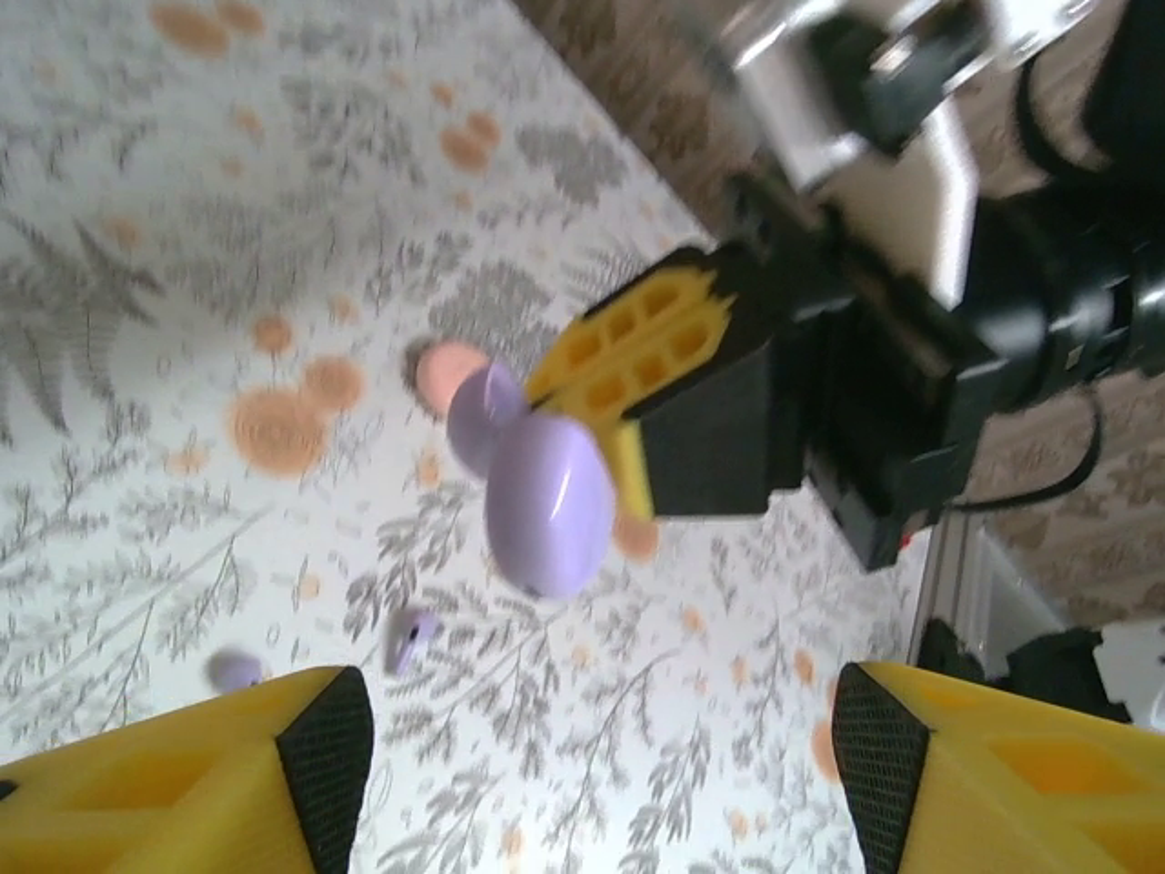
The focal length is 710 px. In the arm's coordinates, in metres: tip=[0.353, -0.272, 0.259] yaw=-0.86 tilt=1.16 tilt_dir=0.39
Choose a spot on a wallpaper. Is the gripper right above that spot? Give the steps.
Wallpaper: at (268, 195)
Where the gripper would land: (220, 847)
Gap right in the picture: about -0.063 m, after correcting for the viewing angle (in raw pixels, the point is right of the landing spot)
Gap up in the picture: about 0.318 m
Picture right, in the arm's axes = (cos(yaw), sin(yaw)) = (cos(-0.86), sin(-0.86)) = (0.652, -0.758)
Picture up, in the arm's axes = (-sin(yaw), cos(yaw)) = (0.758, 0.652)
Move = gap right * picture right + gap up * picture up = -0.063 * (0.652, -0.758) + 0.318 * (0.758, 0.652) = (0.200, 0.255) m
New position = tip + move = (0.353, -0.272) + (0.200, 0.255) = (0.553, -0.017) m
Distance to move = sqrt(0.200^2 + 0.255^2) = 0.324 m
Lined up (within 0.02 m)? 0.324 >= 0.02, so no
